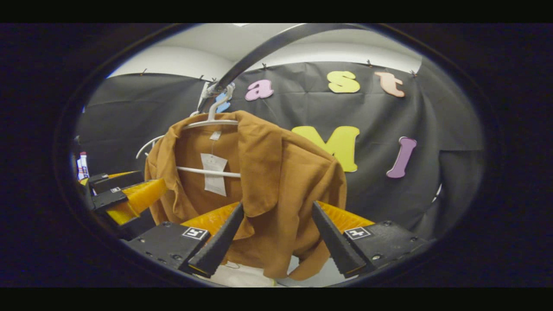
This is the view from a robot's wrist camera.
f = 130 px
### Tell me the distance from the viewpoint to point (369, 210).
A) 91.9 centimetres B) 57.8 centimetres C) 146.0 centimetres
B) 57.8 centimetres

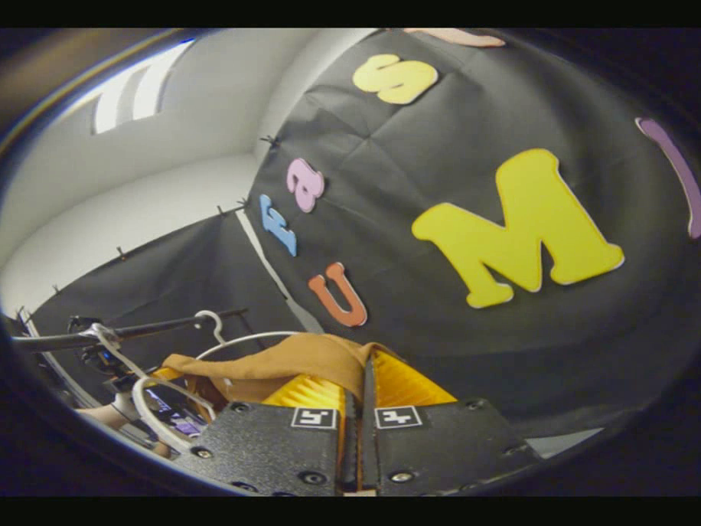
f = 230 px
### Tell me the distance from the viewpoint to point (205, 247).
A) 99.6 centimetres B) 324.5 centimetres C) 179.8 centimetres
A) 99.6 centimetres

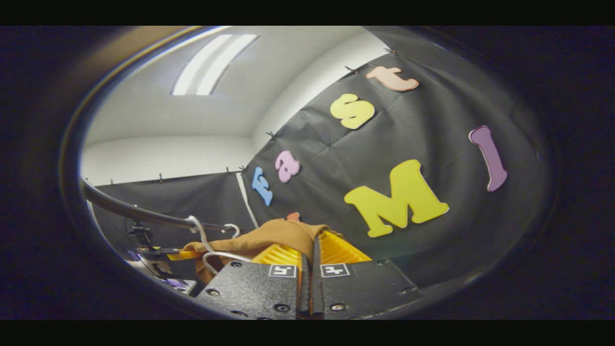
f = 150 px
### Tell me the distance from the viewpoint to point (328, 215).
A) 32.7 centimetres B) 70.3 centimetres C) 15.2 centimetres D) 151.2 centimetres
B) 70.3 centimetres

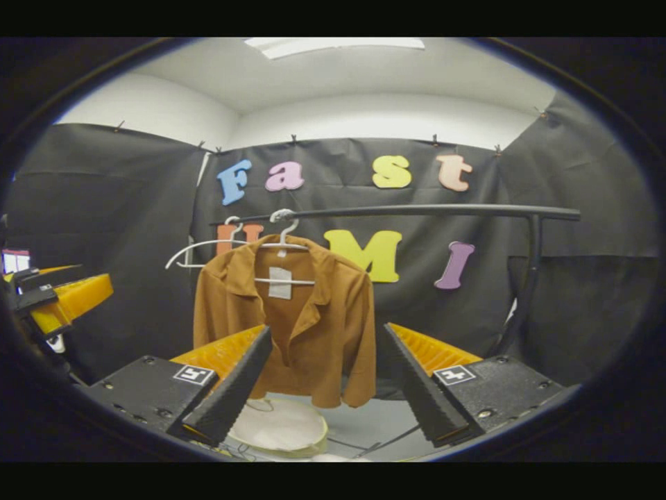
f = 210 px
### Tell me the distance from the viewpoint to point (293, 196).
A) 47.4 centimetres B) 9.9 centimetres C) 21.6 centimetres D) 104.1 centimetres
D) 104.1 centimetres

